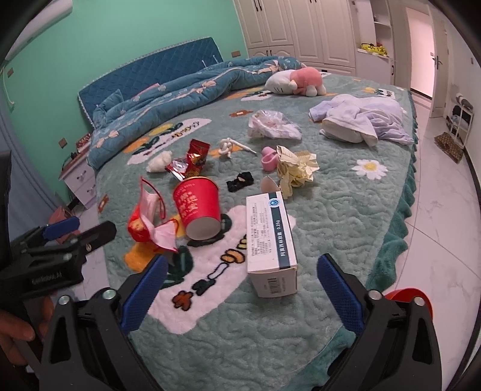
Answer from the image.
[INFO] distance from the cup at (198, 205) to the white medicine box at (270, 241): 118 millimetres.
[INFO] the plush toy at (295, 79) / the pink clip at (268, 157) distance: 529 millimetres.
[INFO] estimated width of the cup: 61 millimetres.
